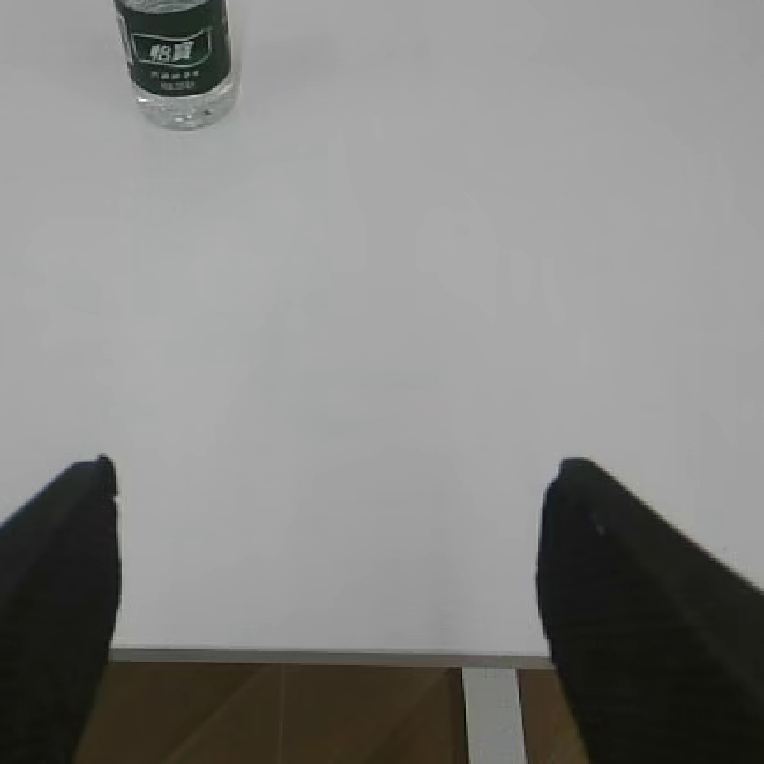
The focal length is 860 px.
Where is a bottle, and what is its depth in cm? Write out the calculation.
Location: (173, 32)
Endpoints: (119, 28), (229, 12)
Size in the image = √((229 − 119)² + (28 − 12)²) = 111 px
Actual size ≈ 6.0 cm
Distance = focal length × actual size / size in the image = 860 × 6.0 / 111 = 46.5 cm
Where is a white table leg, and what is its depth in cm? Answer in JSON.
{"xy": [491, 717], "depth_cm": 103.2}
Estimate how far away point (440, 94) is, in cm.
53.9
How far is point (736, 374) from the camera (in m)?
0.41
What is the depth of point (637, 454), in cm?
38.4
